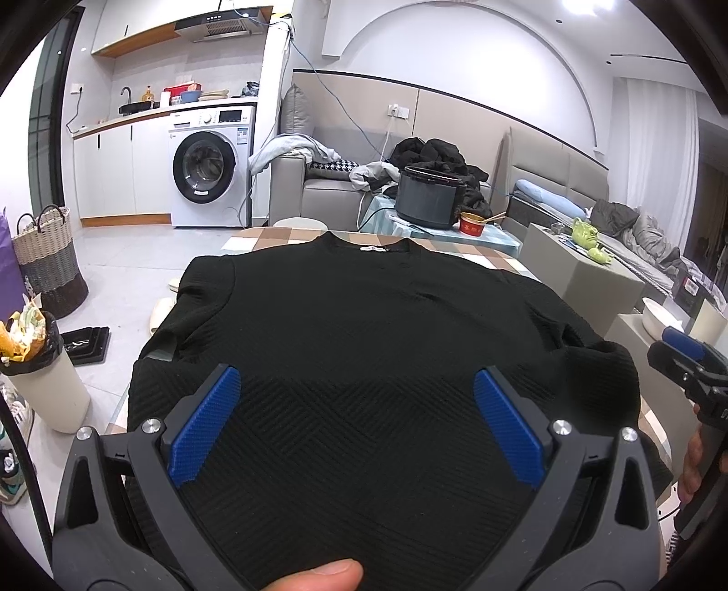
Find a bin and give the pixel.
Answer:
[41, 373]

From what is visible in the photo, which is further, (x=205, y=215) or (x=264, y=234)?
(x=205, y=215)

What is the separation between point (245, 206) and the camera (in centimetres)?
206.6

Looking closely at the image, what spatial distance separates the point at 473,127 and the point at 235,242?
3.085 metres

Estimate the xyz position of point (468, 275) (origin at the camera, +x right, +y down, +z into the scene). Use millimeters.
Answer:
(222, -24, 527)

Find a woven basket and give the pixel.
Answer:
[50, 268]

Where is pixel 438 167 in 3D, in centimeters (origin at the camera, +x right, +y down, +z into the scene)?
(49.9, -72.4, 155.2)

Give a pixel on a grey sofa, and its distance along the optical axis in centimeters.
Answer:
(310, 187), 180.4 centimeters

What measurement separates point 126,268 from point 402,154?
240.8 cm

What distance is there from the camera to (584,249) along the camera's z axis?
2.799 feet

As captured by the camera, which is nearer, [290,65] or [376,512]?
[376,512]

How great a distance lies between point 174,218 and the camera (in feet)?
6.692

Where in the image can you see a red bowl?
(471,223)

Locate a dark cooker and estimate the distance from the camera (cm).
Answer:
(428, 200), 114.4 cm

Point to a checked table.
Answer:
(482, 259)

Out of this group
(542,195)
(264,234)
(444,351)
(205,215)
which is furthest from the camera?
(542,195)

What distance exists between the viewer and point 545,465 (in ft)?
0.197

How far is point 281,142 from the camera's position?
163.2 centimetres

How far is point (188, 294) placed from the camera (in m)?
0.358

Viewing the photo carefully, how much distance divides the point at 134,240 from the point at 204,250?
0.781 m

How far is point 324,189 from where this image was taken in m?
1.784

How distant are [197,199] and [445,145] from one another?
219.8cm

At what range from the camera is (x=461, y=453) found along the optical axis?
213mm
